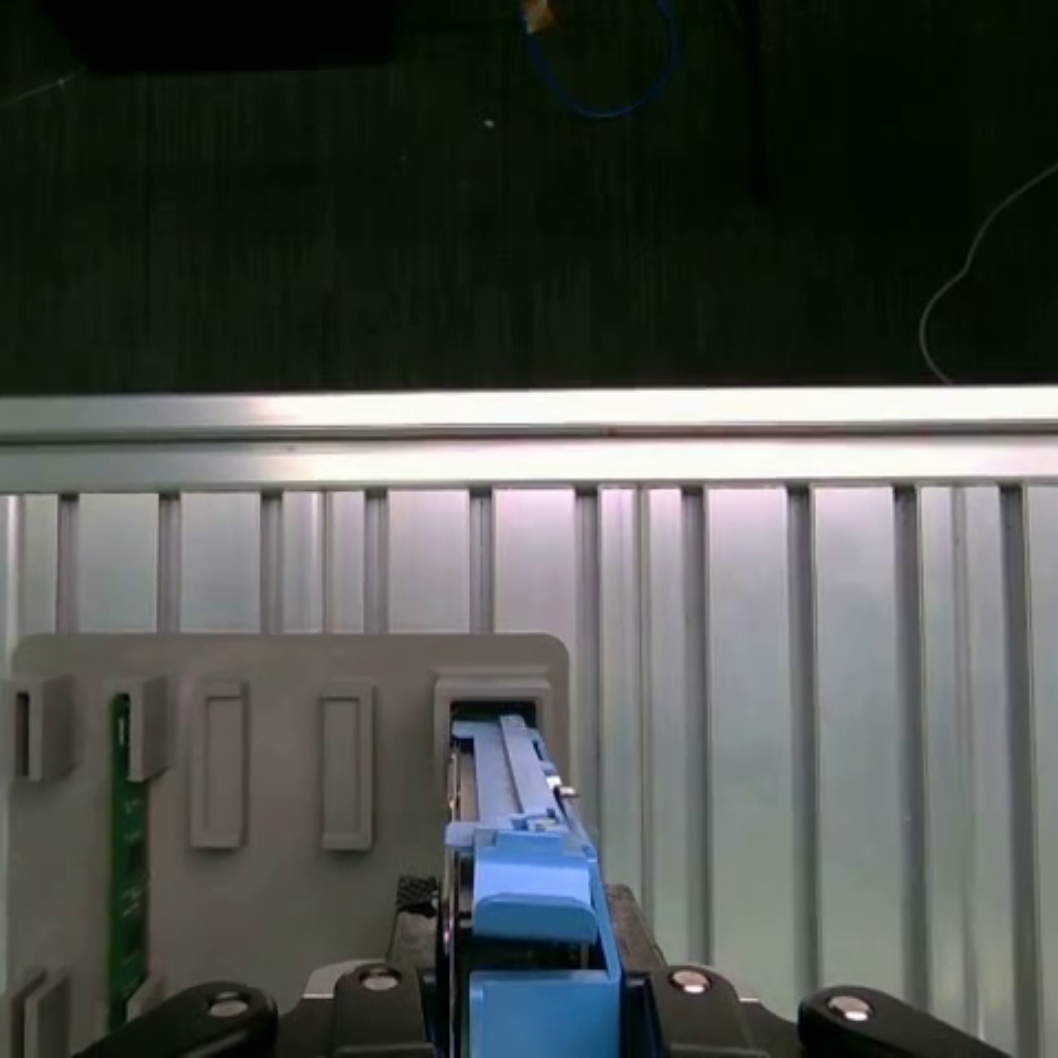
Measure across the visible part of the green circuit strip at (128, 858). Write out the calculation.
Real size ≈ 10.8 cm
Edges: (128, 697), (128, 1003)
Apparent size = 1003 − 697 = 306 px
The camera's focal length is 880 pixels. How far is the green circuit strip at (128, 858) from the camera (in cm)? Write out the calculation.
Depth = focal length × real size / apparent size = 880 × 10.8 / 306 = 31.1 cm
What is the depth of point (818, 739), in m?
0.324
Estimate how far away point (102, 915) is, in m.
0.318
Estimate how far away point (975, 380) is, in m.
1.148
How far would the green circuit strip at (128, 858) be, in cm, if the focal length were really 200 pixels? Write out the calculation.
Depth = focal length × real size / apparent size = 200 × 10.8 / 306 = 7.1 cm
